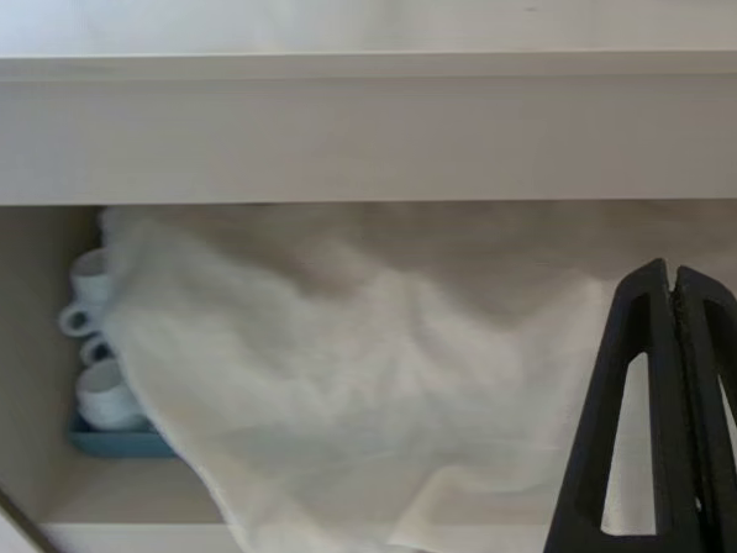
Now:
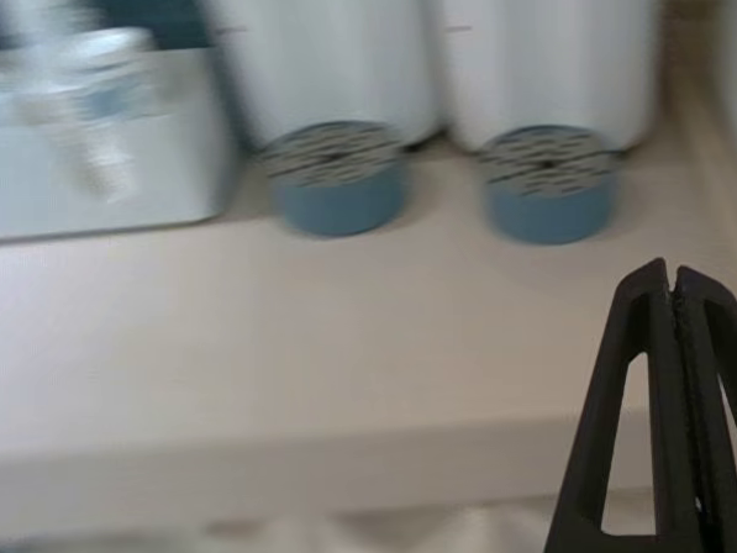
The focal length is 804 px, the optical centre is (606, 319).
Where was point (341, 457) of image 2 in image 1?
[464, 99]
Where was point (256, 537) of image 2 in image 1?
[351, 300]
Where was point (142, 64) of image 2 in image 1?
out of view
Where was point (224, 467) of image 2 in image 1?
[330, 102]
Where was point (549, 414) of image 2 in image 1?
[717, 51]
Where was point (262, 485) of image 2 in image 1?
[371, 138]
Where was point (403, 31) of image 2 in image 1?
out of view
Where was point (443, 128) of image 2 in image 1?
out of view
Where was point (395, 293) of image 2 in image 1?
out of view
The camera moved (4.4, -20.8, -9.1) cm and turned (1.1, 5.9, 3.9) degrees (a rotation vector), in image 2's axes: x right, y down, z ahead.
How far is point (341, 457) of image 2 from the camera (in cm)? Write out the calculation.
Match in image 1: (464, 99)
Lens distortion: small
Corrected for the turn = (464, 99) rotated by (-1.1, -5.9, -3.9) degrees = (363, 123)
Disparity in y = 123 − 457 = -334 px
Pixels from centre = 123 − 319 = -196 px
Depth = (focal length × move down − pixels from centre × move ahead) ÷ disparity = (804 × (-20.8) − (-196) × (-9.1)) ÷ (-334) = (-16723.2 − 1783.6) ÷ (-334) = -18506.8 ÷ (-334) = 55.4 cm
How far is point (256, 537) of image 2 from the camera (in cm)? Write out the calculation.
Match in image 1: (351, 300)
Lens distortion: small
Corrected for the turn = (351, 300) rotated by (-1.1, -5.9, -3.9) degrees = (256, 336)
Disparity in y = 336 − 537 = -201 px
Pixels from centre = 336 − 319 = 17 px
Depth = (focal length × move down − pixels from centre × move ahead) ÷ disparity = (804 × (-20.8) − 17 × (-9.1)) ÷ (-201) = (-16723.2 − (-154.7)) ÷ (-201) = -16568.5 ÷ (-201) = 82.4 cm
